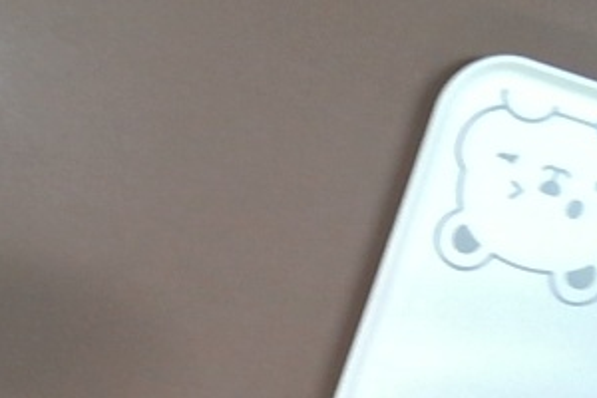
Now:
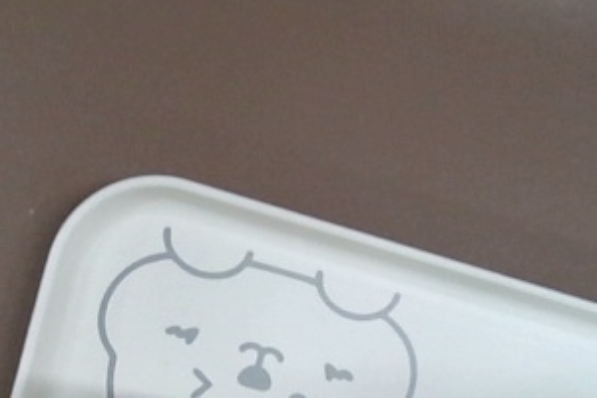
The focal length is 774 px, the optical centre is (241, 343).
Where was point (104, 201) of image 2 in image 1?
[470, 71]
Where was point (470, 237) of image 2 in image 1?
out of view
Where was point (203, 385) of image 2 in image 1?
[517, 190]
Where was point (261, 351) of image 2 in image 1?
[556, 171]
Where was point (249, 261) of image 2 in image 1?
[555, 112]
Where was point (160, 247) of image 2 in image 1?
[499, 101]
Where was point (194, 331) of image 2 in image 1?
[515, 156]
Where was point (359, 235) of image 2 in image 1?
out of view
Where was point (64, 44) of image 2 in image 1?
out of view
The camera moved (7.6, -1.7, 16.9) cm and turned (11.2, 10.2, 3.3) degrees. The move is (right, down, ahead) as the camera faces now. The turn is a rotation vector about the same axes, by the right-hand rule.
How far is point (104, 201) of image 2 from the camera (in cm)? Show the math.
In image 1: (470, 71)
Lens distortion: small
Corrected for the turn = (470, 71) rotated by (-11.2, -10.2, -3.3) degrees = (308, 231)
Shift in x = 308 - 104 = 204 px
Pixels from centre = 308 - 241 = 67 px
Depth = (focal length * move right - pixels from centre * move ahead) / shift = (774 * 7.6 - 67 * 16.9) / 204 = (5882.4 - 1132.3) / 204 = 4750.1 / 204 = 23.3 cm
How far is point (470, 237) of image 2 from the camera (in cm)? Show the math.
In image 1: out of view, so can't triangulate
Depth by eye: about 25.7 cm
